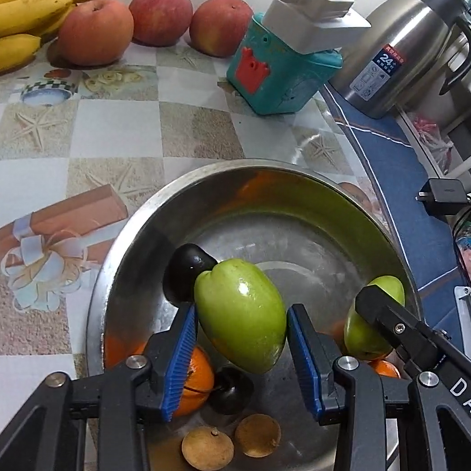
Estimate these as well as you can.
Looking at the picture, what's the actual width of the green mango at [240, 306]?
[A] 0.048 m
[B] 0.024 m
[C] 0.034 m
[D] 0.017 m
C
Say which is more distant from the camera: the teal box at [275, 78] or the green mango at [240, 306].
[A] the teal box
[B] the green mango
A
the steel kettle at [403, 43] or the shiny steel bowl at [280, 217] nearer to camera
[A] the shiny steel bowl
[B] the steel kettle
A
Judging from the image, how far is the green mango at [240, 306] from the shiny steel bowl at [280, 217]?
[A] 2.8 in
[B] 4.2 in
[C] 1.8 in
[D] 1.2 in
B
